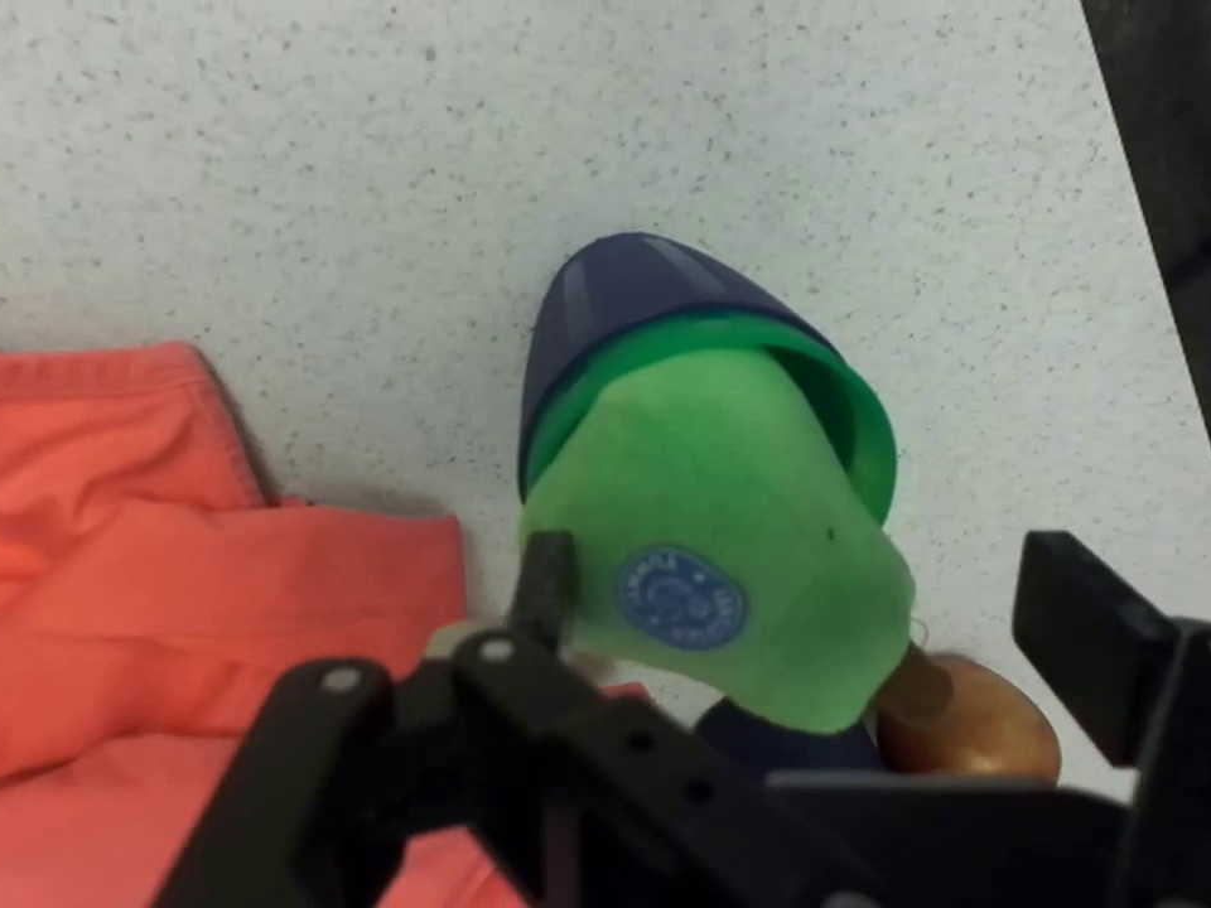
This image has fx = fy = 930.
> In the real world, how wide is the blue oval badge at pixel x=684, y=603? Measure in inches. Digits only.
1.0
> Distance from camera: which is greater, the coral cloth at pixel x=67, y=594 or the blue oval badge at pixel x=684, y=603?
coral cloth
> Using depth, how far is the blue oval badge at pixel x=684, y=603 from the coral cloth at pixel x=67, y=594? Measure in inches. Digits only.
6.2
